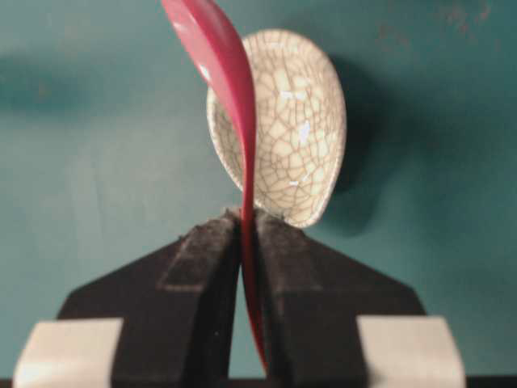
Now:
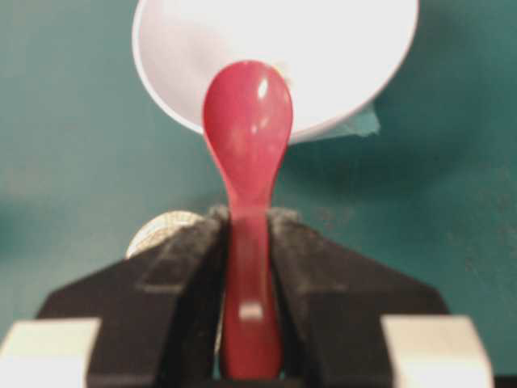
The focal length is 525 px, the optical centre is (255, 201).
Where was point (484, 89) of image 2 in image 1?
out of view
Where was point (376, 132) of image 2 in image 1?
out of view
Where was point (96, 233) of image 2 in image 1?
[171, 80]
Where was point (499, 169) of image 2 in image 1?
out of view
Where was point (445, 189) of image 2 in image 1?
out of view
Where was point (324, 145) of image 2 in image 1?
out of view
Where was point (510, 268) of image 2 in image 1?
out of view
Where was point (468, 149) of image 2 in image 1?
out of view
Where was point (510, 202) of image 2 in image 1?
out of view
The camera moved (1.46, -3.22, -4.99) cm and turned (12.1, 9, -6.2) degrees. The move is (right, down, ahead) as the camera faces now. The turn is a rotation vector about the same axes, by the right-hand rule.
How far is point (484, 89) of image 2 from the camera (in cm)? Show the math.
Same point in image 1: out of view, so can't triangulate
Estimated depth ≈ 31.3 cm
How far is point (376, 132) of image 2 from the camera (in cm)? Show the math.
Same point in image 1: out of view, so can't triangulate
Estimated depth ≈ 31.9 cm
